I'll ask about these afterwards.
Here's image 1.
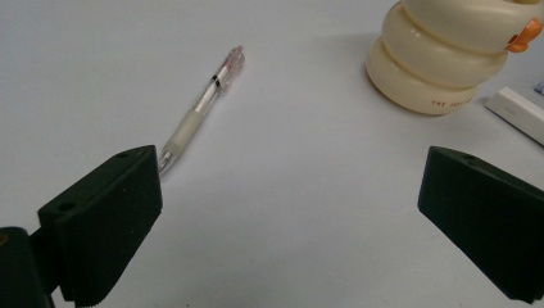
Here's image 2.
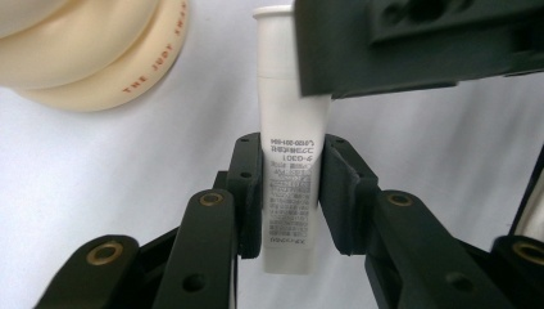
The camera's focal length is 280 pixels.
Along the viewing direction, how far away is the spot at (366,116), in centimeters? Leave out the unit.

15.0

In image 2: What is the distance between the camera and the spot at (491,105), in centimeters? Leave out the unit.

15.0

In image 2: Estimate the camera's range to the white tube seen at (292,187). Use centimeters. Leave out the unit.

8.7

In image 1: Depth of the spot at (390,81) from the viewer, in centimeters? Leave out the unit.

24.3

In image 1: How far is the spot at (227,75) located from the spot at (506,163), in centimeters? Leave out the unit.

25.0

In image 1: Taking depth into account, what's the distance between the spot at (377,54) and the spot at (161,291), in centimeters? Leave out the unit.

24.8

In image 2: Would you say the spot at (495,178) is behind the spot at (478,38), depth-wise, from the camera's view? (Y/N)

Y

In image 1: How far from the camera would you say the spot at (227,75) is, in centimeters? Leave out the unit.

23.2

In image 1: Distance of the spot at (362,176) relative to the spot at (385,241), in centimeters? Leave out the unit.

4.8

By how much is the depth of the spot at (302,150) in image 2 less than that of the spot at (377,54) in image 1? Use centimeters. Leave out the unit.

17.1

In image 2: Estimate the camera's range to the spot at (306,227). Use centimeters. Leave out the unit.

9.2

